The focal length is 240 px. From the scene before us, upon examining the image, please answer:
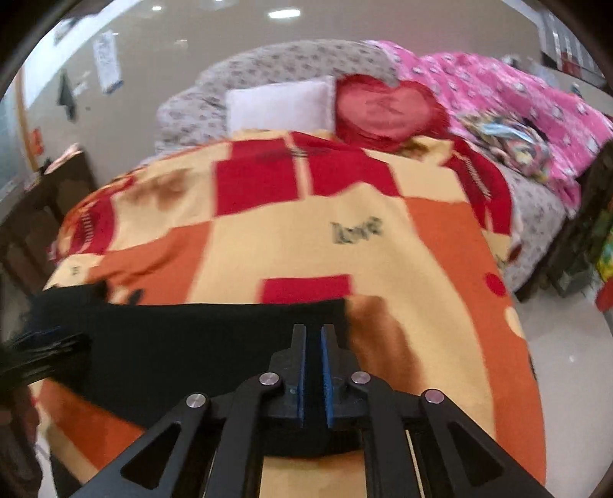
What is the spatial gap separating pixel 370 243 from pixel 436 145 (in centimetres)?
49.8

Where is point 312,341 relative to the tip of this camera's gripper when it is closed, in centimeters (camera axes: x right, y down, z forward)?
(0.2, 0.8, 1.7)

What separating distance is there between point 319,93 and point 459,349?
2.874ft

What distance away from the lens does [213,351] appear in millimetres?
163

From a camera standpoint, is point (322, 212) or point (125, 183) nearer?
point (322, 212)

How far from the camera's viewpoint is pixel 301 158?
301 millimetres

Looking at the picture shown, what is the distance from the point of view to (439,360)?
0.145 meters

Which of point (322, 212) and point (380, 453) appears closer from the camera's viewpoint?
point (380, 453)

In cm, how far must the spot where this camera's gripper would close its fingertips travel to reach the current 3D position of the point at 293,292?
9.0

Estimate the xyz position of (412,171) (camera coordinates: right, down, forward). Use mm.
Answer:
(139, -134, 274)

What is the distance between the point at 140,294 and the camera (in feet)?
0.771

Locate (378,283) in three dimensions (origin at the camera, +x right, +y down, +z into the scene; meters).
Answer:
(0.063, 0.010, 0.204)

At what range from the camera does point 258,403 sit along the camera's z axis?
65mm

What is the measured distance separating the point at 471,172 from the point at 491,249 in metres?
0.182

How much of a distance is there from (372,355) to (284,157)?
0.277 m

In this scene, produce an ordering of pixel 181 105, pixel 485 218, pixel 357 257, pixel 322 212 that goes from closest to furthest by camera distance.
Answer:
pixel 357 257, pixel 322 212, pixel 485 218, pixel 181 105

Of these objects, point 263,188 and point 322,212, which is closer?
point 322,212

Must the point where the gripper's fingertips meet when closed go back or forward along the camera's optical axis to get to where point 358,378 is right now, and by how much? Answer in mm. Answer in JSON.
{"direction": "back", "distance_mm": 54}

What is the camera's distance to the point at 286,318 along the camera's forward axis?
170 millimetres

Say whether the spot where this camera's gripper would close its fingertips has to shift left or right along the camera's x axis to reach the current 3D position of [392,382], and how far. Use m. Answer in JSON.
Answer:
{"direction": "right", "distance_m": 0.058}

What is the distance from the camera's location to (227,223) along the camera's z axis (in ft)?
0.929

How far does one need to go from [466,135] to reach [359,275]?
74.3 centimetres

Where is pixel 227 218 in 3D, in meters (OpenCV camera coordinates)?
(-0.104, -0.069, 0.287)

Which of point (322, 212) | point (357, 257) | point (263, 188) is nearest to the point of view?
point (357, 257)

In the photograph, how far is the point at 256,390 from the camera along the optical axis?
0.071 meters

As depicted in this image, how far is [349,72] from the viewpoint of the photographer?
2.185ft

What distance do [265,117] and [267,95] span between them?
0.111 m
